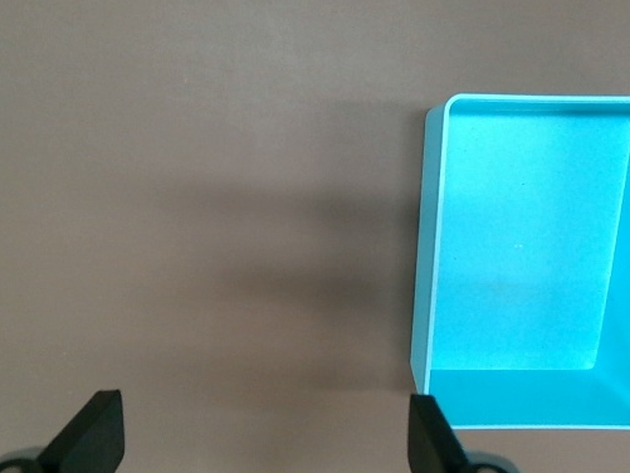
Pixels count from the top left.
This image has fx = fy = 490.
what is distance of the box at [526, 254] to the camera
About 21.6 inches.
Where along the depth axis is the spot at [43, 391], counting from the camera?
22.5 inches, roughly.
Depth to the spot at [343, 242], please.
About 21.3 inches.
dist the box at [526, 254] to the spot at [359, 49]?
About 11.4 inches, straight-line.
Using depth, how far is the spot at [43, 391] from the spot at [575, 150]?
roughly 26.2 inches
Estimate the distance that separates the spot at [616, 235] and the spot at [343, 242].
Approximately 12.0 inches.
